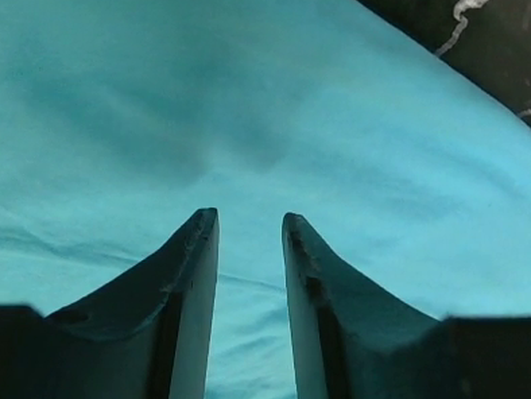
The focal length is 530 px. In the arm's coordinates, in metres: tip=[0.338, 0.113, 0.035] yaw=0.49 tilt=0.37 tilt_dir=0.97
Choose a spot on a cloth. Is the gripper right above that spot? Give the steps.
Cloth: pixel (90, 61)
Spot straight below the gripper: (226, 172)
Offset right in the picture: about -0.033 m
Offset up in the picture: about 0.046 m
Picture right, in the arm's axes = (cos(yaw), sin(yaw)) = (cos(0.49), sin(0.49)) = (0.882, 0.471)
Picture up, in the arm's axes = (-sin(yaw), cos(yaw)) = (-0.471, 0.882)
Move = offset right * picture right + offset up * picture up = -0.033 * (0.882, 0.471) + 0.046 * (-0.471, 0.882) = (-0.051, 0.025) m
Goal = tip + move = (0.338, 0.113) + (-0.051, 0.025) = (0.287, 0.138) m
Length of the move = sqrt((-0.051)^2 + 0.025^2) = 0.057 m
Lined up (within 0.02 m)? 0.057 >= 0.02, so no
